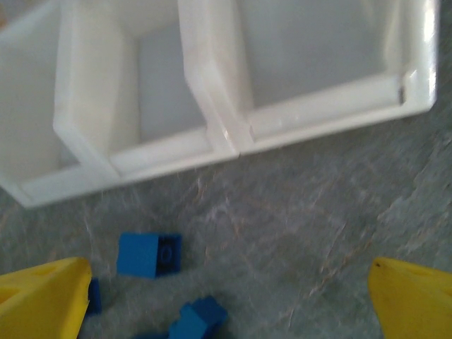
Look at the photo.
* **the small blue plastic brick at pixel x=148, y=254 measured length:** 49 mm
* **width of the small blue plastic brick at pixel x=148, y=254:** 32 mm
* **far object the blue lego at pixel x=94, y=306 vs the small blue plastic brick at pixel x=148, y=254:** The blue lego
